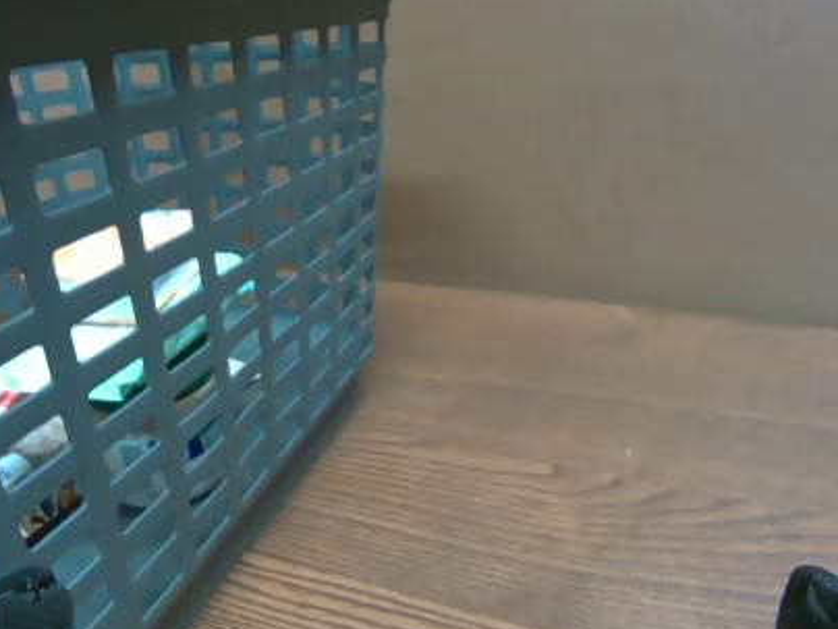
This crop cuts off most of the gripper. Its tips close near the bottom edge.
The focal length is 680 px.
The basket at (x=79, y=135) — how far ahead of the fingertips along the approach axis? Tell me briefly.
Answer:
Looks like 12.2 centimeters.
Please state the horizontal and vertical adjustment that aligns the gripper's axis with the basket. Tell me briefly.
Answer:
That's 9.1 centimeters left and 4.8 centimeters up.
